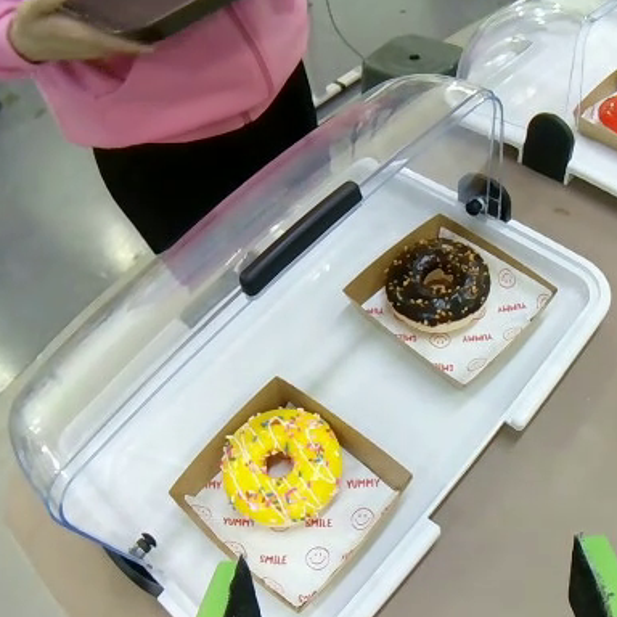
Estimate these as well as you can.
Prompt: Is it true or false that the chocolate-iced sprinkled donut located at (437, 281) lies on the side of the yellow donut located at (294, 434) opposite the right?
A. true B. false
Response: B

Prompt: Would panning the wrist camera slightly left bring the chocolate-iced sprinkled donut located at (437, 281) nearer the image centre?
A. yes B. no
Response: B

